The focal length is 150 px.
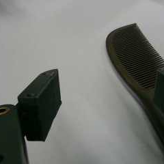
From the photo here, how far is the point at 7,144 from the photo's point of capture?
0.169ft

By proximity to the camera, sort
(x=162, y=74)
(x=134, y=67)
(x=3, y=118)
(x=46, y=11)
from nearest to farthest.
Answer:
(x=3, y=118) < (x=162, y=74) < (x=134, y=67) < (x=46, y=11)

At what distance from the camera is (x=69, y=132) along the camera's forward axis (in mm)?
145

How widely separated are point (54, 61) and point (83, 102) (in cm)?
7.8

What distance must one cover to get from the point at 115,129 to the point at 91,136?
0.88 inches

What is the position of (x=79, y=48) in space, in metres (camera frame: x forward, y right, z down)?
(0.201, -0.003, -0.045)

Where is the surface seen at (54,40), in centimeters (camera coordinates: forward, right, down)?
(22.7, -4.1, -6.3)

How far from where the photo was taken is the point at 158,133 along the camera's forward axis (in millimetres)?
119

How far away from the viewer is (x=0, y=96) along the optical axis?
0.202 meters

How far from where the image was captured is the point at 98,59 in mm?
181

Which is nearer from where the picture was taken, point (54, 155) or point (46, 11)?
point (54, 155)

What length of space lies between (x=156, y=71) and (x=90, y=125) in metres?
0.086

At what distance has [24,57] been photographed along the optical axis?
0.228m

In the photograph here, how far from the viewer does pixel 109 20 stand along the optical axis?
0.211 meters

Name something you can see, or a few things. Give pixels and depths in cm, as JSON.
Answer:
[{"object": "comb", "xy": [137, 58], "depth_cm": 16.0}]

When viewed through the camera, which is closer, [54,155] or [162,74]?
[162,74]

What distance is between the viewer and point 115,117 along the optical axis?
0.139 metres

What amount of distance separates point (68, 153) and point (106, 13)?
0.196m
